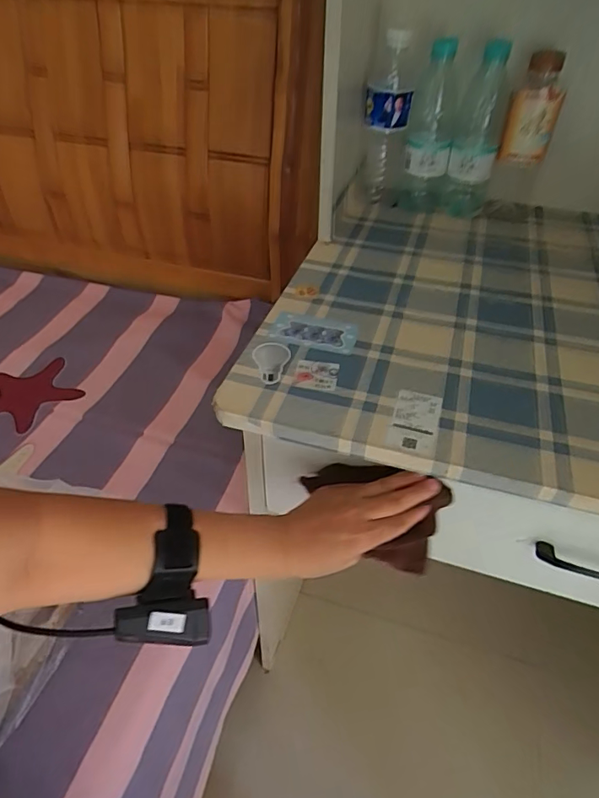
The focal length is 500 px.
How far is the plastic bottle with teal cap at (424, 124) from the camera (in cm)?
70.2
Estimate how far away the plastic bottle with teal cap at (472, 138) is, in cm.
69.7
